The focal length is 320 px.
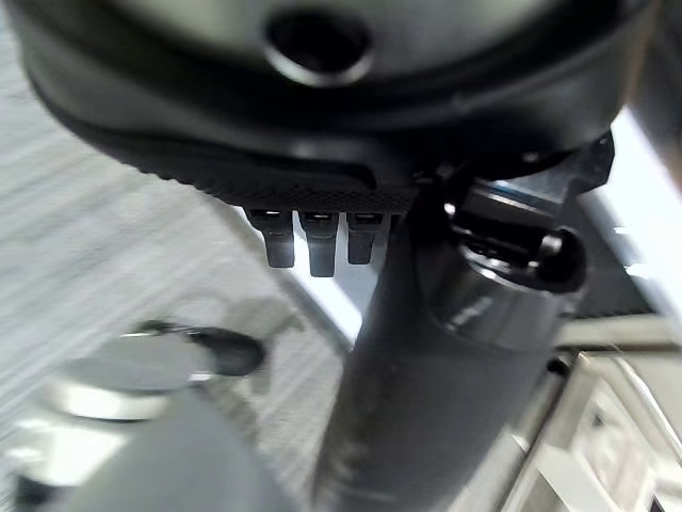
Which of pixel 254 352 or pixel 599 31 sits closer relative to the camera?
pixel 599 31

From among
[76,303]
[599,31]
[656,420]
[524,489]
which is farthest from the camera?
[524,489]

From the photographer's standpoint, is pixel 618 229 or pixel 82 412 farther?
pixel 82 412

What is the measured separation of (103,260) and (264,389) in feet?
1.078

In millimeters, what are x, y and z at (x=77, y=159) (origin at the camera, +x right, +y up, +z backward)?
(-446, 176, -512)

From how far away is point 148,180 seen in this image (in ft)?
1.794

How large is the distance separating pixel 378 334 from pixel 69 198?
0.636 meters

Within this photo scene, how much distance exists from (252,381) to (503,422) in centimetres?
55.4

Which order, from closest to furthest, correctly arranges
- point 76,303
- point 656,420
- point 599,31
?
point 599,31
point 76,303
point 656,420

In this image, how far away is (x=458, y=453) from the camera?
0.224ft

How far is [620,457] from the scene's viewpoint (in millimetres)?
676

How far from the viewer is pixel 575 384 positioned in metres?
0.736

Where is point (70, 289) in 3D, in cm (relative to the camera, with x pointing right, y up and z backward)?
(-42.7, -3.0, -48.1)

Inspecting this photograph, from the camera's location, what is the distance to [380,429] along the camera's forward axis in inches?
2.78

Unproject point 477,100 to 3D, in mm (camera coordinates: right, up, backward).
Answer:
(18, 25, -48)

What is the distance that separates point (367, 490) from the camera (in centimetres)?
7.8

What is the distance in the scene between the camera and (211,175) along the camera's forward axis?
0.211 feet

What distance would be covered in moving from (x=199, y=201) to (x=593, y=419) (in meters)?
0.888

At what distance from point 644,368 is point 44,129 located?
110.7 centimetres

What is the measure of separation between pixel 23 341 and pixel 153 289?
17.4cm

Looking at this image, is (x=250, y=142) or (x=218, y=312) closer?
(x=250, y=142)

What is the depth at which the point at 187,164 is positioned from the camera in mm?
61

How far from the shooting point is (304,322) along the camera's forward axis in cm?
60.7
